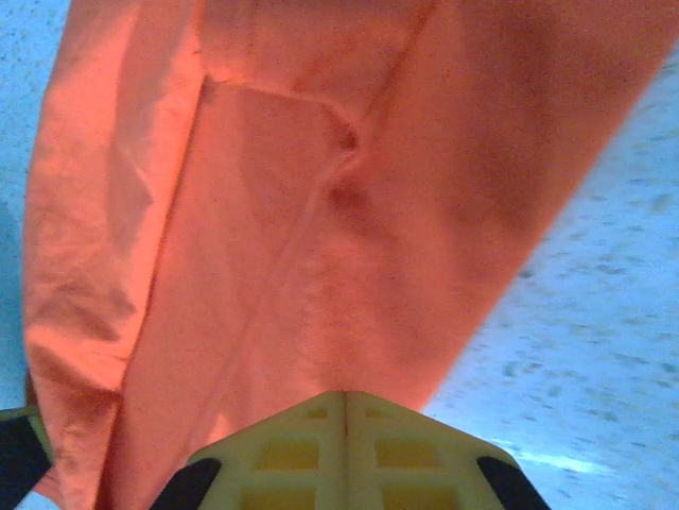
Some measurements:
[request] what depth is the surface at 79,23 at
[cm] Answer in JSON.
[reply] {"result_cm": 20.4}
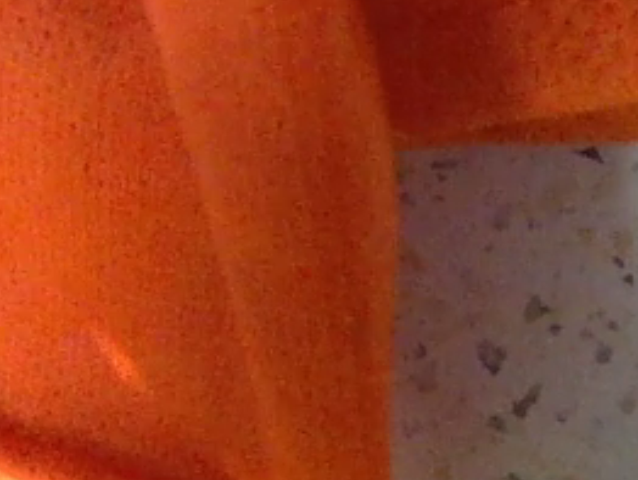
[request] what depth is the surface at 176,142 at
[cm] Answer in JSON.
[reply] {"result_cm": 9.3}
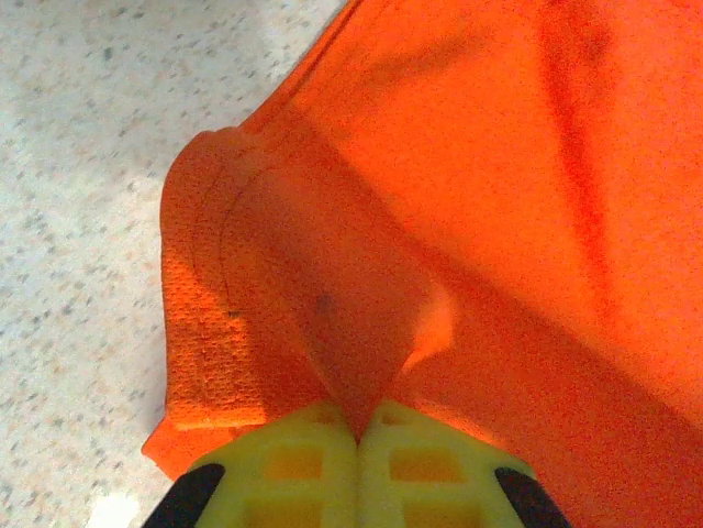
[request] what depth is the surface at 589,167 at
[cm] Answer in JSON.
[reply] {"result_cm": 20.9}
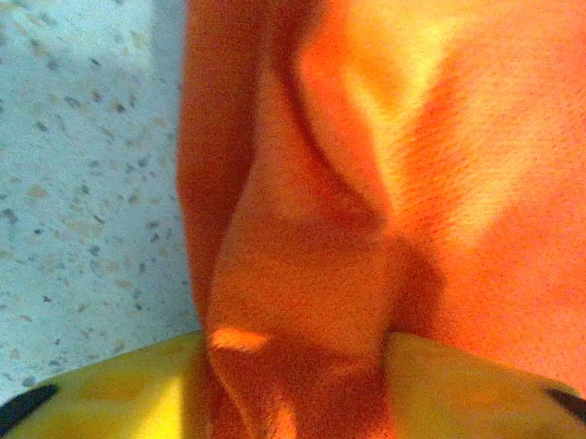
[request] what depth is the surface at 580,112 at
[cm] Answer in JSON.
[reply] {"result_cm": 8.5}
